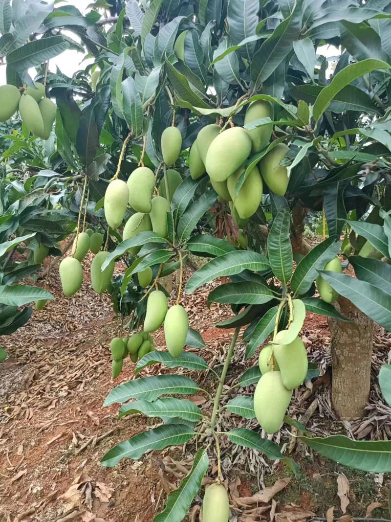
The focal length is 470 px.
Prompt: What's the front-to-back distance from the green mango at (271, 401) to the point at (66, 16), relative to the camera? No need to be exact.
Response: 39 centimeters

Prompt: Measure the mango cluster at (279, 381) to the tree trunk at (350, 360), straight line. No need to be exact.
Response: 79 centimeters

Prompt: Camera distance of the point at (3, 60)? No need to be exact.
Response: 104 centimeters

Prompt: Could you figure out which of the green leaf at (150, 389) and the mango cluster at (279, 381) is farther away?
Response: The green leaf

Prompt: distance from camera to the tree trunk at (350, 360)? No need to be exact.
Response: 146 centimeters

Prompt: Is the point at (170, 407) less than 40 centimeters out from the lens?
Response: No

